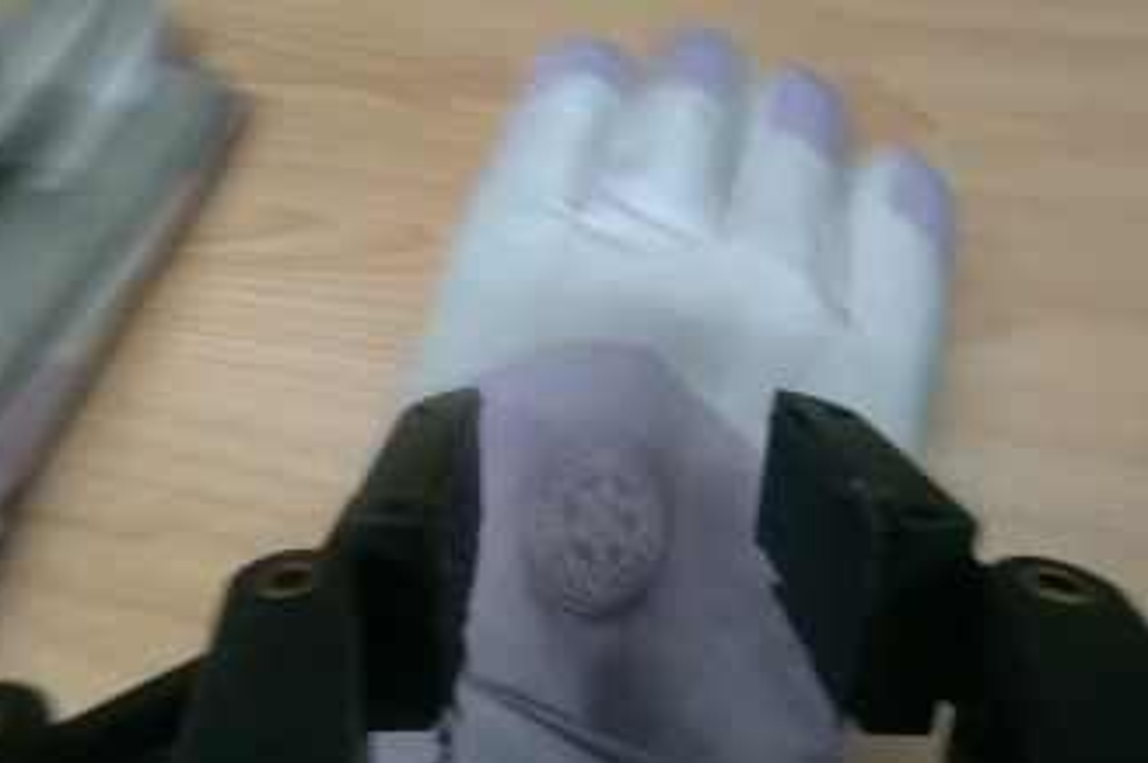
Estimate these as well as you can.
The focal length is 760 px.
1. Determine whether the round emblem at (x=600, y=523) is narrower than 0.84 centimeters.
no
2. Say the depth of the round emblem at (x=600, y=523). Report lengths in centimetres.
11.5
